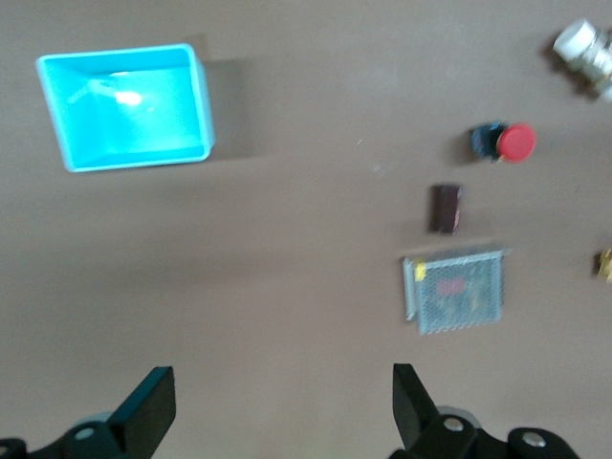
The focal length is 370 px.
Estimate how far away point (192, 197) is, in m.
0.458
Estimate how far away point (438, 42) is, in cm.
41.9
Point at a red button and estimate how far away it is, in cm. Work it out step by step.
Position in the image: (517, 141)
Opposite edges: (516, 123), (516, 162)
Size in pixels = 162 - 123 = 39 px
True size ≈ 3.9 cm
Distance from the camera = focal length * true size / size in pixels = 370 * 3.9 / 39 = 37.0 cm
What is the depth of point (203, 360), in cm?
52.9
